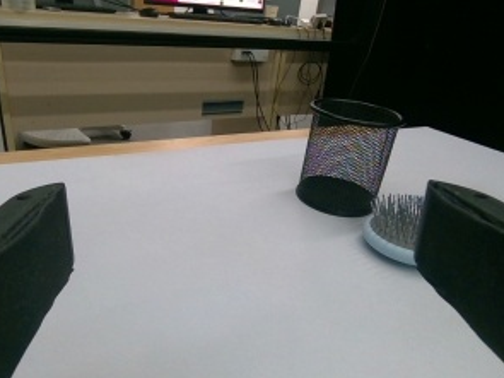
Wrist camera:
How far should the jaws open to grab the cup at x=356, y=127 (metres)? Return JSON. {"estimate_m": 0.074}
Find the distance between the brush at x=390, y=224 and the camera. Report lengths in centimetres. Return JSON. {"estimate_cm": 31.7}
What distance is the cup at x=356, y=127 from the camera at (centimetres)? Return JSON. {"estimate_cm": 32.6}
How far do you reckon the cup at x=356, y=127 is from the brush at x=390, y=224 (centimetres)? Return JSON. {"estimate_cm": 8.9}
